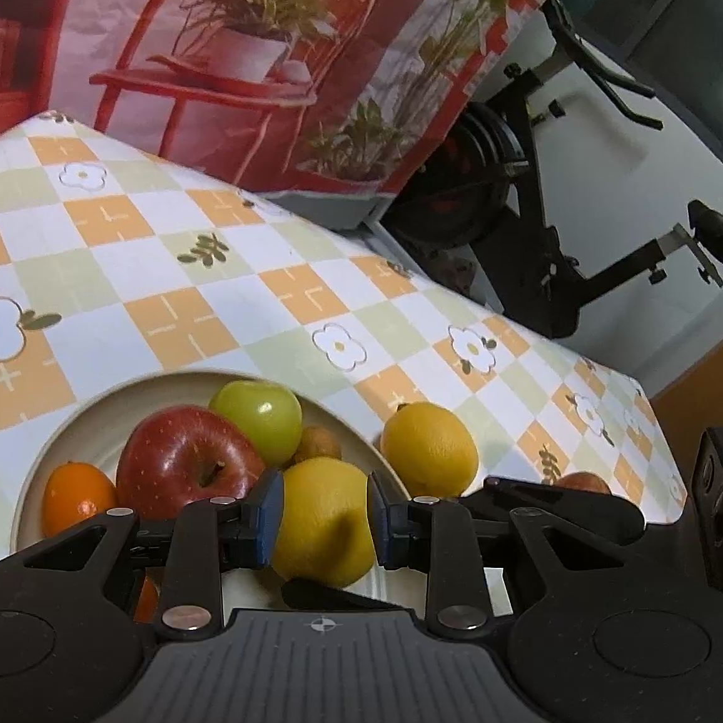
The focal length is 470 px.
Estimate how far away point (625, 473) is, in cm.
43.6
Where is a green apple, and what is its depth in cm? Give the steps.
Pixel: (262, 419)
Endpoints: (231, 381), (297, 448)
Size in pixels = √((297 - 231)² + (448 - 381)²) = 94 px
Real size ≈ 4.4 cm
Depth = focal length · real size / size in pixels = 470 · 4.4 / 94 = 22.0 cm
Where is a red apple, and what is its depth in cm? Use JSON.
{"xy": [184, 460], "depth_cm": 16.0}
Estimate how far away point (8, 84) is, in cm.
41.1
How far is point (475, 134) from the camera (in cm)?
117.1
